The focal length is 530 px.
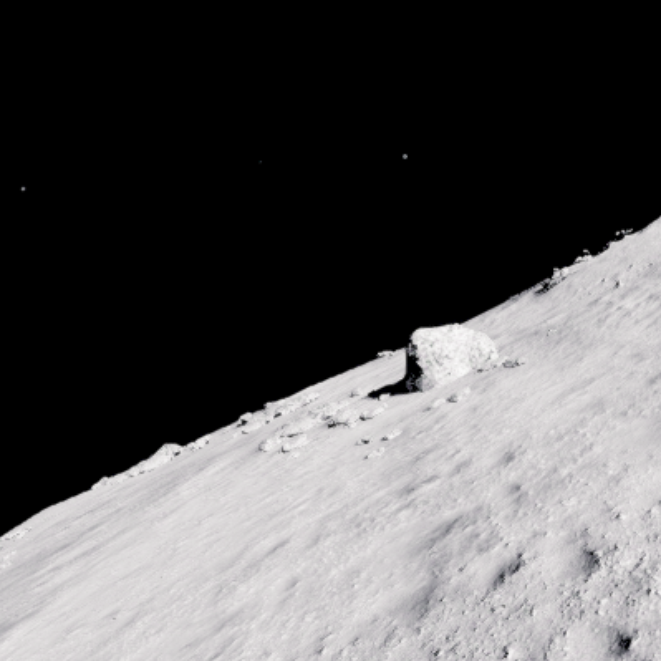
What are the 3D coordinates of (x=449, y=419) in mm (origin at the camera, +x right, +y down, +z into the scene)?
(3290, 2506, 14005)

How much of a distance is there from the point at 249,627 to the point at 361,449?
23.9 feet

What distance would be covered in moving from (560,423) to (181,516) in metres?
11.9

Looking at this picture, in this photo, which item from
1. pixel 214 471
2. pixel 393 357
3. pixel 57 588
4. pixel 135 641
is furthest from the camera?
pixel 393 357

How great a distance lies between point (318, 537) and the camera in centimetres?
1038

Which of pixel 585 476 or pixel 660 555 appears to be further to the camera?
pixel 585 476

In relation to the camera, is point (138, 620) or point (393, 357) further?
point (393, 357)

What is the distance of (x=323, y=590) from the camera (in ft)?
26.6

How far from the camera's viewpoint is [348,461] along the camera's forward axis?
1452cm

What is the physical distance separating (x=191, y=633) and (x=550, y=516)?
642cm

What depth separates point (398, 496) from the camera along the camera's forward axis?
10444 mm

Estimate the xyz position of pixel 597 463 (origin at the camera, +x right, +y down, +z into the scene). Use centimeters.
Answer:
(413, 207, 764)

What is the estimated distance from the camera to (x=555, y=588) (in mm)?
5324

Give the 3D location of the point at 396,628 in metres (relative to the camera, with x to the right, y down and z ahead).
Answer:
(0.83, 3.73, 6.22)

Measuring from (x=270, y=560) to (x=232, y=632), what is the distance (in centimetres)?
212

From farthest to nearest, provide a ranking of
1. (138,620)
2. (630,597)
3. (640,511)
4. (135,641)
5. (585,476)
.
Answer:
(138,620)
(135,641)
(585,476)
(640,511)
(630,597)

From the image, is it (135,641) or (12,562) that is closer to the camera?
(135,641)

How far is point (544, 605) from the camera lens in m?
5.17

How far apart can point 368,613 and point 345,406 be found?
14960mm

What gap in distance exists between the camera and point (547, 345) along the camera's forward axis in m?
17.3

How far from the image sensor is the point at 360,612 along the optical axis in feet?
23.0

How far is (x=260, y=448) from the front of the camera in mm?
20381

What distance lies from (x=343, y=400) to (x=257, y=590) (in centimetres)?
1467
